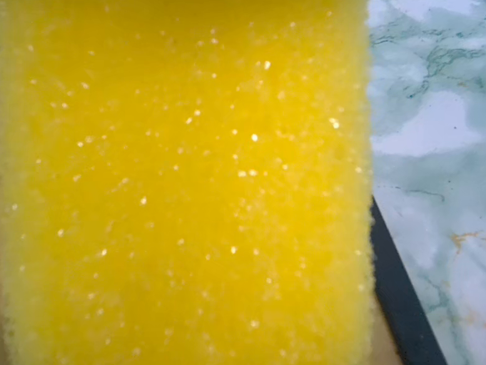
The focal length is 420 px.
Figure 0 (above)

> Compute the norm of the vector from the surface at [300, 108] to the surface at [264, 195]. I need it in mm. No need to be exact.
13 millimetres
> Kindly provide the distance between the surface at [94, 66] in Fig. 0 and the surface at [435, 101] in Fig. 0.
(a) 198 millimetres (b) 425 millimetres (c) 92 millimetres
(a) 198 millimetres
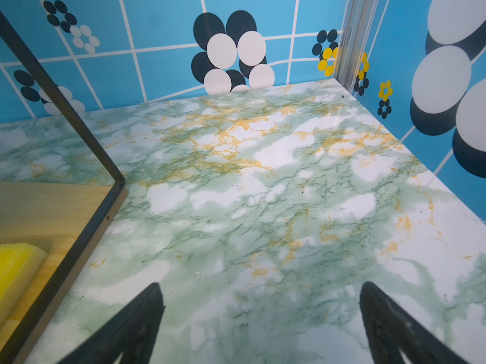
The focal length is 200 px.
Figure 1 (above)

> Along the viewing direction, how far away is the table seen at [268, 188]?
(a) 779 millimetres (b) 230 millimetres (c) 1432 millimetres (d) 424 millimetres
(b) 230 millimetres
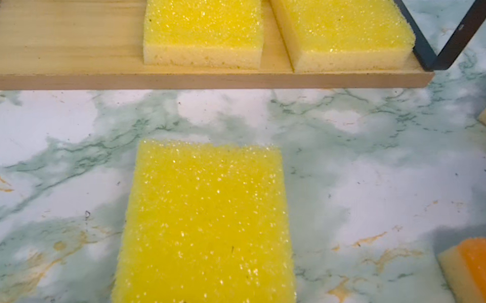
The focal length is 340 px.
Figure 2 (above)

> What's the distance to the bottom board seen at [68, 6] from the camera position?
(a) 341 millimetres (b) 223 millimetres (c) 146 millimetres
(b) 223 millimetres
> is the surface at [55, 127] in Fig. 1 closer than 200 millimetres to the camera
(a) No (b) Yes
(a) No
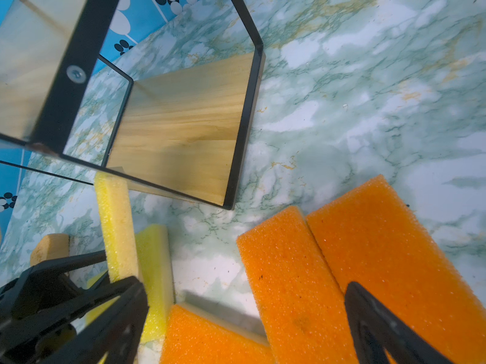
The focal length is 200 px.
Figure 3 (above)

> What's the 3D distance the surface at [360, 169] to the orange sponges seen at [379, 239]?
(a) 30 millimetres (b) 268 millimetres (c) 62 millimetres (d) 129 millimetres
(c) 62 millimetres
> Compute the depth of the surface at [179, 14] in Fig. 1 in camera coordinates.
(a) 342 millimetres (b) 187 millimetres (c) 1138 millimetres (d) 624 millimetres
(a) 342 millimetres
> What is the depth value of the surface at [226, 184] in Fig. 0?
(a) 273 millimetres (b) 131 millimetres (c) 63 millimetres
(c) 63 millimetres
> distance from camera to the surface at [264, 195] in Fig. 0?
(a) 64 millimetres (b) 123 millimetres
(a) 64 millimetres
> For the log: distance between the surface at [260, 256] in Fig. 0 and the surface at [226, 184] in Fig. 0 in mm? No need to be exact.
11 millimetres
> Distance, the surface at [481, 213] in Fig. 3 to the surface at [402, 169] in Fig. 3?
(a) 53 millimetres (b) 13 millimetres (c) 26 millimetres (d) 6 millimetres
(a) 53 millimetres
